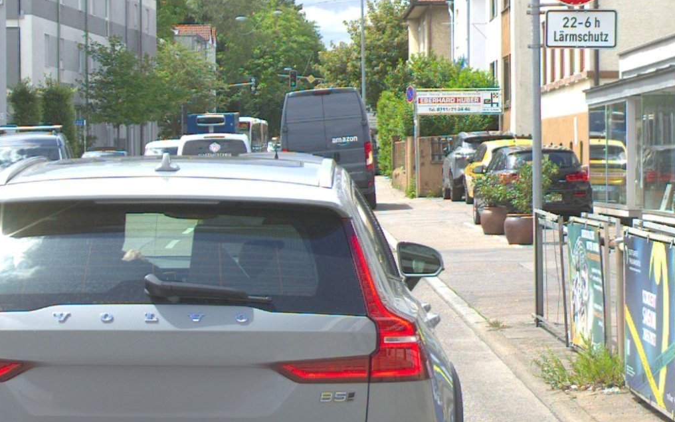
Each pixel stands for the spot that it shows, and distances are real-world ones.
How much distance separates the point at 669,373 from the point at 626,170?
28.4m

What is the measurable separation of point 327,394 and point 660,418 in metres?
6.48

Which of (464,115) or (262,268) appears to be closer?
(262,268)

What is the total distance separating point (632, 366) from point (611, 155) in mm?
29380

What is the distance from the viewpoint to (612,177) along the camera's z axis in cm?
4306

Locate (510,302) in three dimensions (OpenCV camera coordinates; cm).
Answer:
(166, 87, 2181)

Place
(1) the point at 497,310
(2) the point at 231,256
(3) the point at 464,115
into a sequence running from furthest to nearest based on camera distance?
(3) the point at 464,115 > (1) the point at 497,310 > (2) the point at 231,256

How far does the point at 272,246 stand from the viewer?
7.58 meters

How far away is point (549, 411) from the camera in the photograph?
13.3 m

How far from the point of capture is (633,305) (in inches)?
551

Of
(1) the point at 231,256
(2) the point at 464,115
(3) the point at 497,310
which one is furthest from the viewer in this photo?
(2) the point at 464,115

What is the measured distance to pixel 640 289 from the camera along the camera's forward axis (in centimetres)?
1358

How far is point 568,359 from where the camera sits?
52.8 ft

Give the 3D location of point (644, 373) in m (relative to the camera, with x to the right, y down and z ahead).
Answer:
(1.81, 0.96, 13.46)

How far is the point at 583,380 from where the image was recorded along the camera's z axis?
1378cm

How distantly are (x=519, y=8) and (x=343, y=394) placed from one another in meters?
62.1

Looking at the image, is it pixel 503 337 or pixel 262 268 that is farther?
pixel 503 337

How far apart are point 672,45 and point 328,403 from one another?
33894 mm

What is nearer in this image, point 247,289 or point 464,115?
point 247,289

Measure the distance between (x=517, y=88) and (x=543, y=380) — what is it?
49.6 m

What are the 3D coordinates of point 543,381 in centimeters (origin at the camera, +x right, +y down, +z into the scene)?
(134, 110, 1477)

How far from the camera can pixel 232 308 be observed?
7808 mm

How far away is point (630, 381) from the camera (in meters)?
13.7
